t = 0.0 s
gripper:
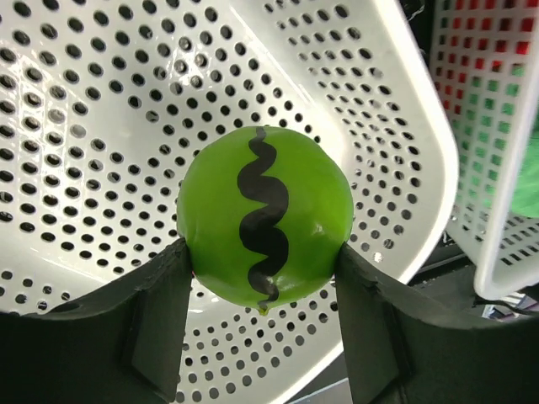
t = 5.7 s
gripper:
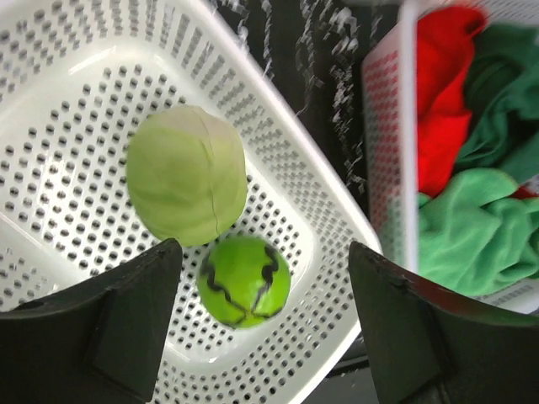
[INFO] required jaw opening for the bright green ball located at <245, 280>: 7.9 cm
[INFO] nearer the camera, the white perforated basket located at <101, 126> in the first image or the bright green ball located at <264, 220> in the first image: the bright green ball
